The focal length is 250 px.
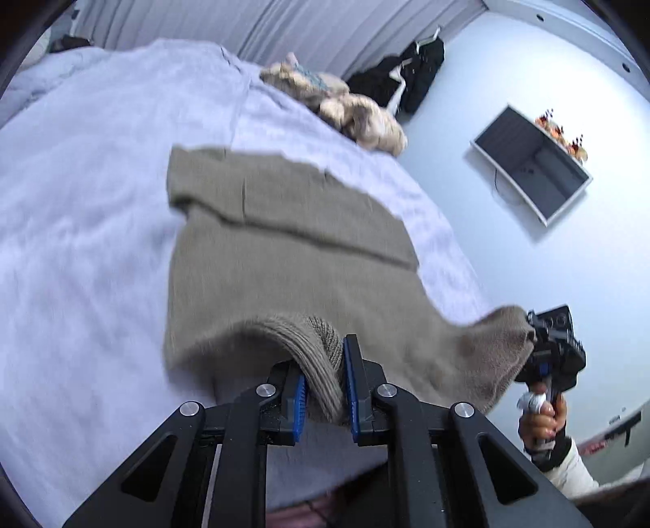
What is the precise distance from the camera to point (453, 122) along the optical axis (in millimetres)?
1380

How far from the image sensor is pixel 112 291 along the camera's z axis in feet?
0.53

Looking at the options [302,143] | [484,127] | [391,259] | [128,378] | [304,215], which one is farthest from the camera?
[484,127]

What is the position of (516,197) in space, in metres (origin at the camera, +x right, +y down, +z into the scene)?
(1.093, -0.467, 1.096)

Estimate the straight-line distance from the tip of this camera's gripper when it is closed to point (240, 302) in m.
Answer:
0.14

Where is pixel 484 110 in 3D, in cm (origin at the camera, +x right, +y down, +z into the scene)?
(106.8, -113.3, 116.6)

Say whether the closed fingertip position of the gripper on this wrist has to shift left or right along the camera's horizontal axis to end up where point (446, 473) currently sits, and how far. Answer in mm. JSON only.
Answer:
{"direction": "right", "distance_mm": 35}

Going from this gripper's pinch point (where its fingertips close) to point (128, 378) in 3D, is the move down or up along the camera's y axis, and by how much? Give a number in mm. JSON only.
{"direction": "down", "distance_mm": 42}

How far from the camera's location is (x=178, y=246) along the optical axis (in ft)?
0.75

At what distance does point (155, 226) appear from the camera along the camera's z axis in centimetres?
22.6

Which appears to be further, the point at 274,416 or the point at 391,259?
the point at 391,259

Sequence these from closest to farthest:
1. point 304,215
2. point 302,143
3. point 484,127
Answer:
point 304,215 < point 302,143 < point 484,127

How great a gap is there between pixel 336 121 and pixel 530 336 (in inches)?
33.04

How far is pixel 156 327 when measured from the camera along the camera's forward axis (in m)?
0.18

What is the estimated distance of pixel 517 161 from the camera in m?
1.02

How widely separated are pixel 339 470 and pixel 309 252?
0.27 meters

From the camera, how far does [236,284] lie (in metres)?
0.25

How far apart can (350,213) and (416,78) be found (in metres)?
1.80

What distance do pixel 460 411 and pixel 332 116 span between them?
0.91m

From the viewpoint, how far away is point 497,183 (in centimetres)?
118.3

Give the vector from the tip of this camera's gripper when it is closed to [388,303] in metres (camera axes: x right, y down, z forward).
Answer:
(0.091, 0.003, 0.232)

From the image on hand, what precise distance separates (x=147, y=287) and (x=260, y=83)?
2.802ft

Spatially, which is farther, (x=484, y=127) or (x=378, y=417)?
(x=484, y=127)

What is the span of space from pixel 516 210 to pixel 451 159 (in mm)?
591

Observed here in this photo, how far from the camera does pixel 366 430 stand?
0.06m

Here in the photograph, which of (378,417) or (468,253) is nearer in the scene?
(378,417)

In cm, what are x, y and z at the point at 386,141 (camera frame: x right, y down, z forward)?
(23.2, -52.9, 85.8)
